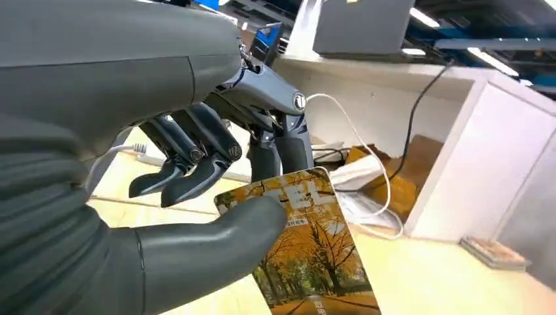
What's the range from the camera to pixel (385, 17)?
(A) 41 inches (B) 21 inches
B
Distance of pixel (479, 147) from the lens?
(A) 23 inches (B) 16 inches
B
What is the true 3D distance from pixel (522, 172) to pixel (479, 147)?
(A) 4 inches (B) 1 inch (C) 3 inches (D) 2 inches
A
From the camera, how far is pixel (347, 37)?
(A) 7 inches (B) 26 inches (C) 13 inches
B
